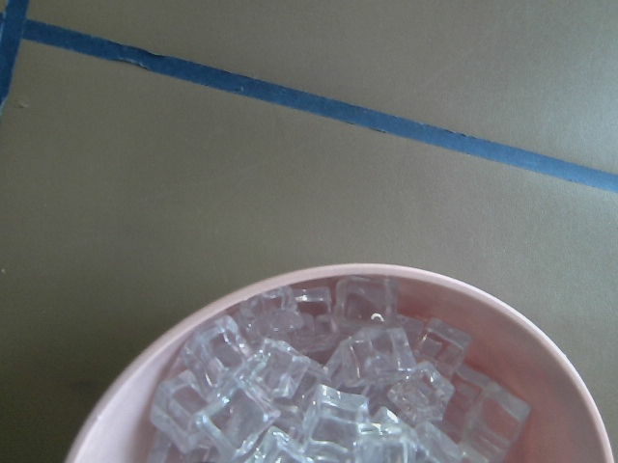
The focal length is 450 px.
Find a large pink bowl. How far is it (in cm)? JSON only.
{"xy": [565, 429], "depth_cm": 17.9}
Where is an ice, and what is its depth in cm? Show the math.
Location: (442, 342)
Edge pixels: (422, 335), (463, 359)
Span in the image = √((463 - 422)² + (359 - 335)²) = 48 px
Physical span ≈ 2.2 cm
Distance = focal length · physical span / span in the image = 450 · 2.2 / 48 = 20.6 cm
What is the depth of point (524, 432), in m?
0.202
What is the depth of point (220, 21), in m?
0.231
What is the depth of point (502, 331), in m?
0.172
